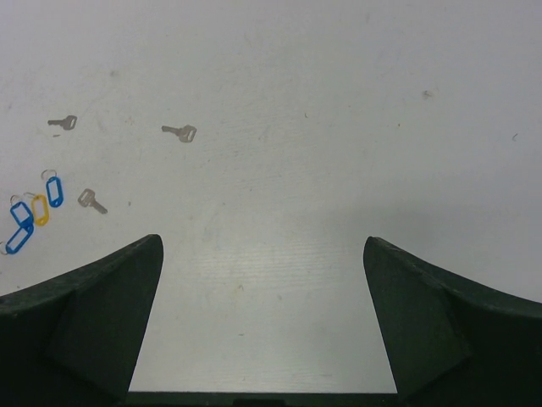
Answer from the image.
Operator: Determine the left-right offset of the blue tag at (55, 195) from the fingertips.
Robot: Left by 12 inches.
Operator: The small silver key at (87, 199): nearer than 40 inches to the end effector's fingertips?
Robot: Yep.
Operator: How far forward along the approach axis does the blue tag at (55, 195) sit relative to the gripper's fingertips?
Robot: 9 inches.
